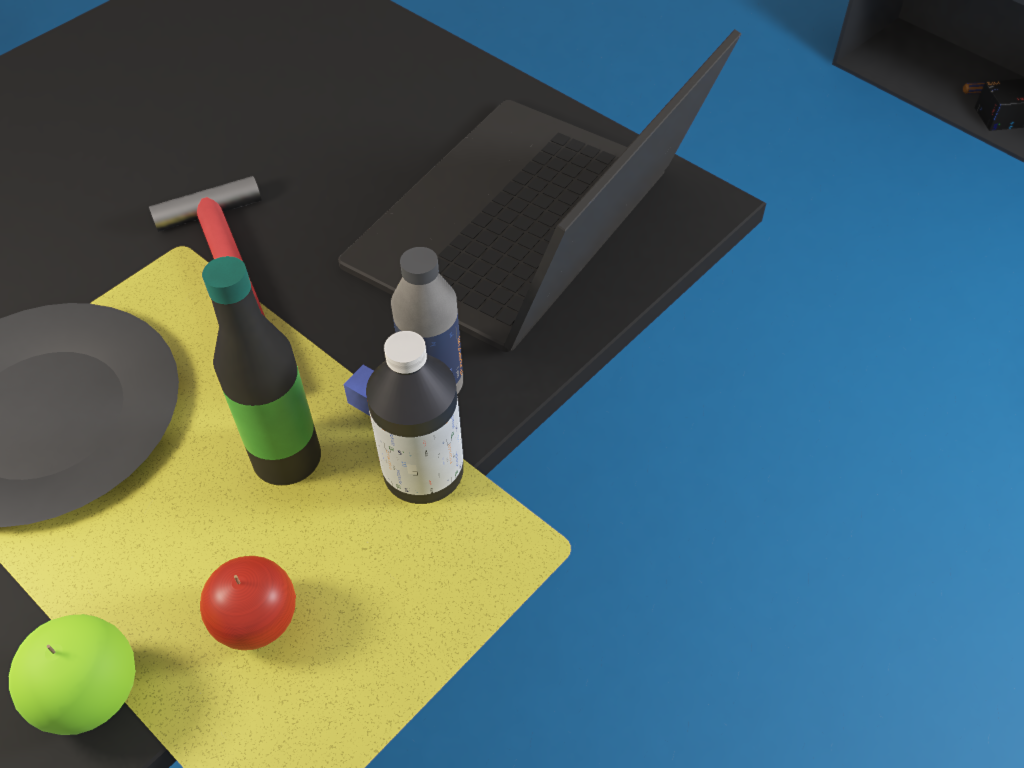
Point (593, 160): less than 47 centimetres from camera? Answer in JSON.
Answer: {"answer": false}
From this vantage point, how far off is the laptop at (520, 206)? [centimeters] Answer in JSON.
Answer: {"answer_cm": 106.4}
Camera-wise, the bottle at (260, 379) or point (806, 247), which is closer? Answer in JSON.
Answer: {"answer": "bottle at (260, 379)"}
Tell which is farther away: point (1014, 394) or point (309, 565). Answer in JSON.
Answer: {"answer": "point (1014, 394)"}
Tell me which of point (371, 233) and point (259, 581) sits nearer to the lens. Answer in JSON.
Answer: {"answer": "point (259, 581)"}
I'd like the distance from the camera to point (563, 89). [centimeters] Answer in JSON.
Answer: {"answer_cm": 232.2}
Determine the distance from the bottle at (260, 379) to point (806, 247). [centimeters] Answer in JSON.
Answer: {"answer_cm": 148.3}
